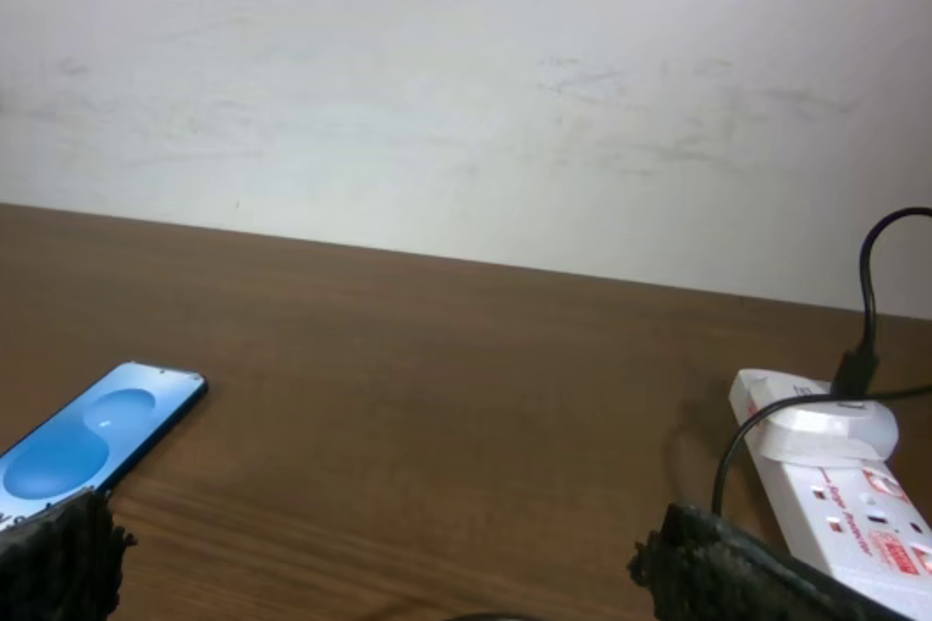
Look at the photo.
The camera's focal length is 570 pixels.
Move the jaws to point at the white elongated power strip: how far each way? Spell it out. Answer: right by twenty-three centimetres and down by fourteen centimetres
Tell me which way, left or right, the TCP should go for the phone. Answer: left
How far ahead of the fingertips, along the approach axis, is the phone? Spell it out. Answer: twenty centimetres
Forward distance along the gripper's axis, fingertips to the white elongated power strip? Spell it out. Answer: fourteen centimetres
